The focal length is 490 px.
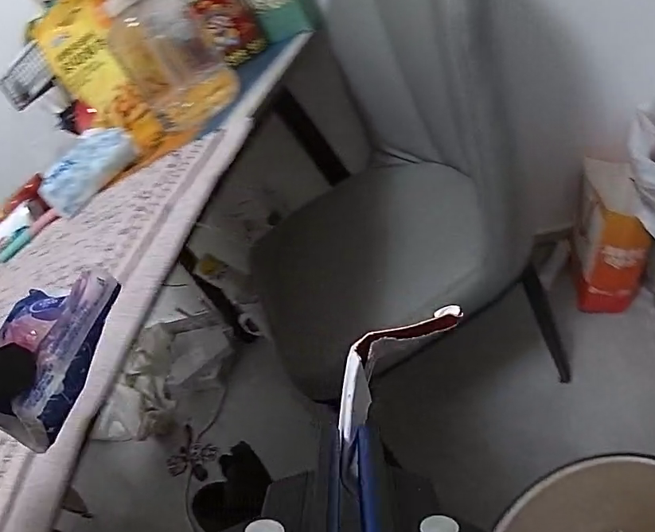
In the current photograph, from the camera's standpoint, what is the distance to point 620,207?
78.3 cm

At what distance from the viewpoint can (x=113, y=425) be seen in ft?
4.418

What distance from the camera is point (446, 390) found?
999 mm

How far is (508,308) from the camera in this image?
1071 millimetres

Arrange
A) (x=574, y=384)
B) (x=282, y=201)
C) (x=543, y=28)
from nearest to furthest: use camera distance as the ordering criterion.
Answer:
1. (x=543, y=28)
2. (x=574, y=384)
3. (x=282, y=201)

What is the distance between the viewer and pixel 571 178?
970 mm

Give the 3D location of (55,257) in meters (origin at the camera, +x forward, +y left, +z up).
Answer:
(0.497, 0.310, 0.016)

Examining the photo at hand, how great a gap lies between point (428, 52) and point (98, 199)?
20.51 inches

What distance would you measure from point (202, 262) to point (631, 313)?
1008 millimetres

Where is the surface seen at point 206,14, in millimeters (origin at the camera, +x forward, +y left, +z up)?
(733, 204, 428)

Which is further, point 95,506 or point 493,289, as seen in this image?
point 95,506

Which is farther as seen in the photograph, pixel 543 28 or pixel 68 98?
pixel 68 98

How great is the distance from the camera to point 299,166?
1139 mm

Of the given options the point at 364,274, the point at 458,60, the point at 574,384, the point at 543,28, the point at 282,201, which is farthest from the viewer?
the point at 282,201

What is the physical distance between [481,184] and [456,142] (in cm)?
21.9

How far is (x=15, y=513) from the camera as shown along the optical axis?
0.204 meters

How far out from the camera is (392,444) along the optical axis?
3.156 feet

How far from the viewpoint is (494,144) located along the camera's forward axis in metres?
0.519

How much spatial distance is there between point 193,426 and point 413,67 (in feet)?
3.533

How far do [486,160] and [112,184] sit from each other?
18.44 inches

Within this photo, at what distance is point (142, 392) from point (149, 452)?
18.4 cm

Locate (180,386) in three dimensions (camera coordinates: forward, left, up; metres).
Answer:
(1.387, 0.443, -0.355)

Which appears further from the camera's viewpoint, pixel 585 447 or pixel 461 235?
pixel 585 447
